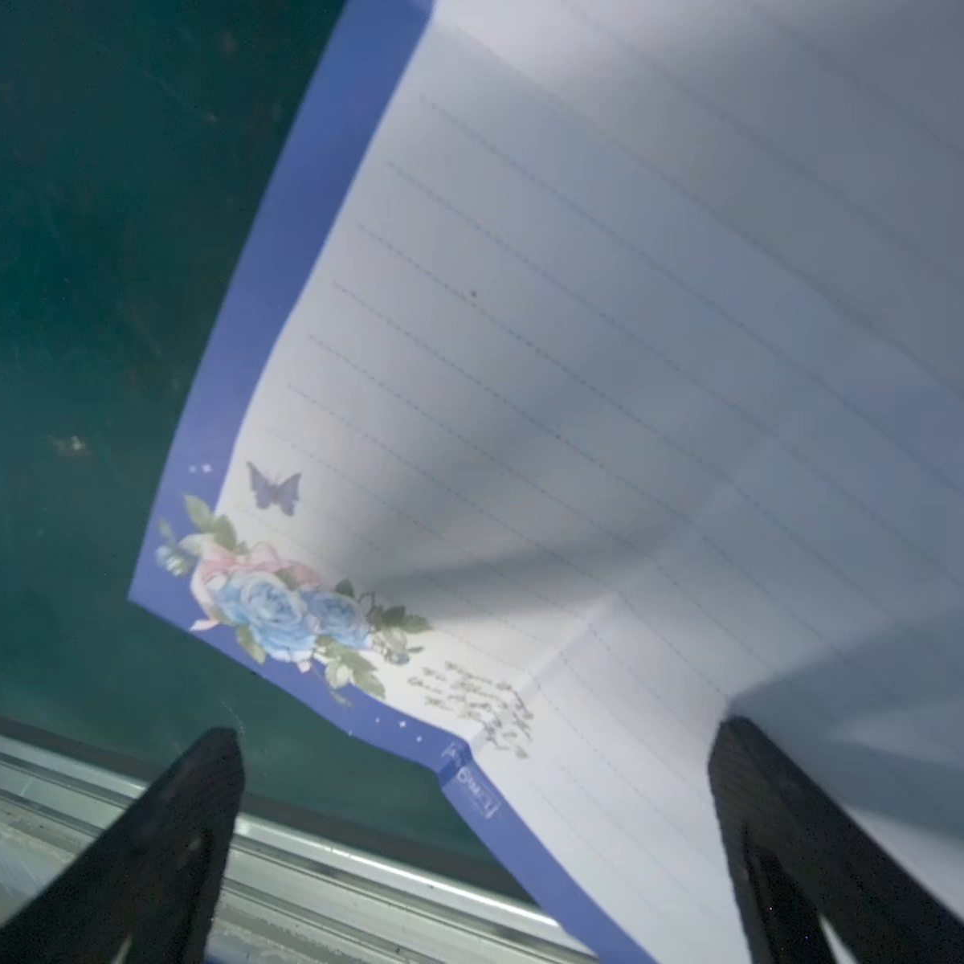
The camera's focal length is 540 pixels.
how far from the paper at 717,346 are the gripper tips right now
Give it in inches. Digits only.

3

